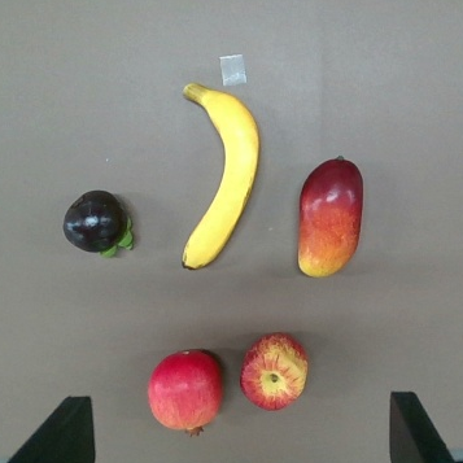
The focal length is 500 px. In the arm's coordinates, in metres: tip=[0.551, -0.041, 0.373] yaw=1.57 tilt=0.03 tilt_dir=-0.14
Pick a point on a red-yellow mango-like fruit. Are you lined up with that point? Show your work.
Red-yellow mango-like fruit: pixel (333, 189)
Spot straight below the gripper: (268, 231)
Error right in the picture ≈ 0.065 m
Error up in the picture ≈ 0.046 m
Picture right, in the arm's axes = (cos(yaw), sin(yaw)) = (cos(1.57), sin(1.57)) = (0.001, 1.000)
Picture up, in the arm's axes = (-sin(yaw), cos(yaw)) = (-1.000, 0.001)
Move = error right * picture right + error up * picture up = 0.065 * (0.001, 1.000) + 0.046 * (-1.000, 0.001) = (-0.046, 0.065) m
Target = tip + move = (0.551, -0.041) + (-0.046, 0.065) = (0.505, 0.024) m
Length of the move = sqrt((-0.046)^2 + 0.065^2) = 0.080 m
Lined up (within 0.02 m)? 0.080 >= 0.02, so no
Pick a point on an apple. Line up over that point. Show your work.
Apple: pixel (274, 371)
Spot straight below the gripper: (268, 231)
Error right in the picture ≈ 0.004 m
Error up in the picture ≈ -0.131 m
Picture right, in the arm's axes = (cos(yaw), sin(yaw)) = (cos(1.57), sin(1.57)) = (0.001, 1.000)
Picture up, in the arm's axes = (-sin(yaw), cos(yaw)) = (-1.000, 0.001)
Move = error right * picture right + error up * picture up = 0.004 * (0.001, 1.000) + (-0.131) * (-1.000, 0.001) = (0.131, 0.004) m
Target = tip + move = (0.551, -0.041) + (0.131, 0.004) = (0.682, -0.037) m
Length of the move = sqrt(0.131^2 + 0.004^2) = 0.131 m
Lined up before moving (within 0.02 m)? 0.131 >= 0.02, so no
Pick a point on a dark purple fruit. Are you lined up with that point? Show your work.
Dark purple fruit: pixel (97, 222)
Spot straight below the gripper: (268, 231)
Error right in the picture ≈ -0.164 m
Error up in the picture ≈ 0.020 m
Picture right, in the arm's axes = (cos(yaw), sin(yaw)) = (cos(1.57), sin(1.57)) = (0.001, 1.000)
Picture up, in the arm's axes = (-sin(yaw), cos(yaw)) = (-1.000, 0.001)
Move = error right * picture right + error up * picture up = -0.164 * (0.001, 1.000) + 0.020 * (-1.000, 0.001) = (-0.020, -0.164) m
Target = tip + move = (0.551, -0.041) + (-0.020, -0.164) = (0.531, -0.205) m
Length of the move = sqrt((-0.020)^2 + (-0.164)^2) = 0.165 m
Lined up (within 0.02 m)? 0.165 >= 0.02, so no
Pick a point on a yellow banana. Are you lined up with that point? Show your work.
Yellow banana: pixel (234, 119)
Spot straight below the gripper: (268, 231)
Error right in the picture ≈ -0.031 m
Error up in the picture ≈ 0.116 m
Picture right, in the arm's axes = (cos(yaw), sin(yaw)) = (cos(1.57), sin(1.57)) = (0.001, 1.000)
Picture up, in the arm's axes = (-sin(yaw), cos(yaw)) = (-1.000, 0.001)
Move = error right * picture right + error up * picture up = -0.031 * (0.001, 1.000) + 0.116 * (-1.000, 0.001) = (-0.116, -0.031) m
Target = tip + move = (0.551, -0.041) + (-0.116, -0.031) = (0.435, -0.072) m
Length of the move = sqrt((-0.116)^2 + (-0.031)^2) = 0.120 m
Lined up (within 0.02 m)? 0.120 >= 0.02, so no
